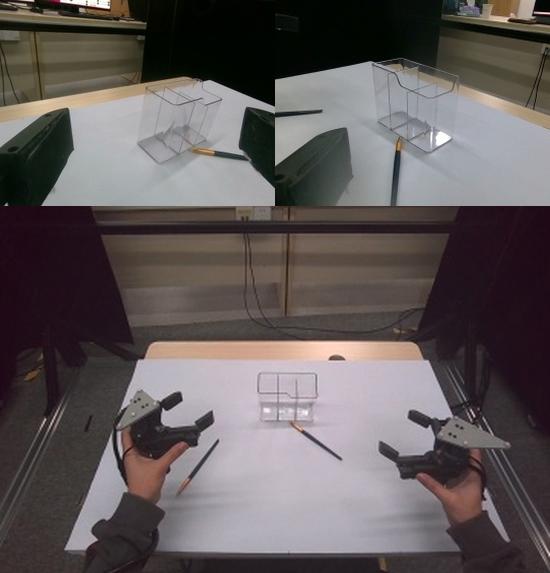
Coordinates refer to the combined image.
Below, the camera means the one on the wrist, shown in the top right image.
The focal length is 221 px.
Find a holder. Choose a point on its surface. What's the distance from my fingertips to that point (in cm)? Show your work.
Where the fingertips would meet: at (451, 138), depth ~ 11.2 cm
Holder: at (415, 104), depth ~ 28.6 cm
Forward = object depth - fingertip depth = 28.6 - 11.2 = 17.4 cm
Right of the fingertips ~ -3.2 cm
Down from the fingertips ~ -3.1 cm
Distance = sqrt(forward**2 + right**2 + down**2) = sqrt(17.4**2 + (-3.2)**2 + (-3.1)**2) = 18.0 cm
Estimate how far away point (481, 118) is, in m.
0.405
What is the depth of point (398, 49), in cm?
118.8
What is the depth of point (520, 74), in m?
1.465
